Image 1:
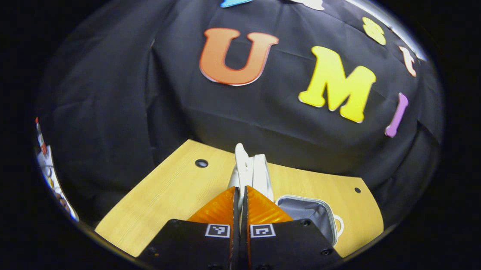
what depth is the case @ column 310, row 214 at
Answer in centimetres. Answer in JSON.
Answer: {"estimate_cm": 35.3}
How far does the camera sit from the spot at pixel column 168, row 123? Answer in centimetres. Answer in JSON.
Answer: {"estimate_cm": 60.5}
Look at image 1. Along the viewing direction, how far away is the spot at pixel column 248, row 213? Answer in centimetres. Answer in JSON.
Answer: {"estimate_cm": 8.8}
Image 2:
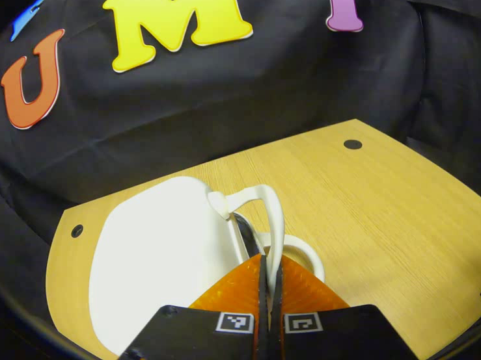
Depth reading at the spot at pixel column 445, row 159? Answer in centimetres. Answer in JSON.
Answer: {"estimate_cm": 46.0}
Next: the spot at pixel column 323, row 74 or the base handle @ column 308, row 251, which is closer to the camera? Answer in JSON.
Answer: {"estimate": "base handle @ column 308, row 251"}
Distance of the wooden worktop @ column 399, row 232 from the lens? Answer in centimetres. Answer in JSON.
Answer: {"estimate_cm": 29.0}
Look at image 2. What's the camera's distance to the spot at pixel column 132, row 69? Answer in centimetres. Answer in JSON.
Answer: {"estimate_cm": 36.2}
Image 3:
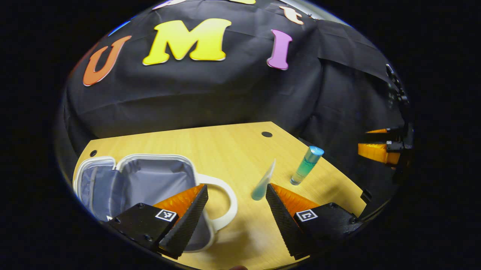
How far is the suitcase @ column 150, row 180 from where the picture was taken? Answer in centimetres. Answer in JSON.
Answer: {"estimate_cm": 22.4}
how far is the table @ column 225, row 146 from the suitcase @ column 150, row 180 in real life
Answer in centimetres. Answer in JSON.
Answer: {"estimate_cm": 29.2}
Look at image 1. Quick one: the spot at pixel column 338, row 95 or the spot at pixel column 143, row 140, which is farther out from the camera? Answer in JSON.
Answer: {"estimate": "spot at pixel column 143, row 140"}
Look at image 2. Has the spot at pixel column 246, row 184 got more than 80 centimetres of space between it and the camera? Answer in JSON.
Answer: {"estimate": false}
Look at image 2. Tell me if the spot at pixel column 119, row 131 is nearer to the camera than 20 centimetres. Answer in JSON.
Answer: {"estimate": false}
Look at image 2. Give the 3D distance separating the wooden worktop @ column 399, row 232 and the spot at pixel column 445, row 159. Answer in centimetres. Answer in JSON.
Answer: {"estimate_cm": 50.5}
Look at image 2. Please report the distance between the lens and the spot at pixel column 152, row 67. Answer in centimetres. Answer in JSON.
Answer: {"estimate_cm": 37.4}
